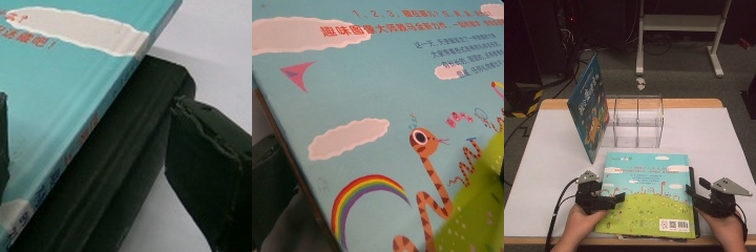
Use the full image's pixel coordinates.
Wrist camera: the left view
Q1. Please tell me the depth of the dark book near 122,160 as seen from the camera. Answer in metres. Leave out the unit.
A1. 0.132

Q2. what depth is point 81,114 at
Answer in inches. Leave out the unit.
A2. 4.6

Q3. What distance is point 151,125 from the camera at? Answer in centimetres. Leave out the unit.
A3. 14.4

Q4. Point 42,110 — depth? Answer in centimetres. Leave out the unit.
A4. 11.9

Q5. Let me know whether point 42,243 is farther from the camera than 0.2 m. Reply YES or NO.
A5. NO

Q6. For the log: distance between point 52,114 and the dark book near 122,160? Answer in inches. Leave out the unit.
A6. 1.3

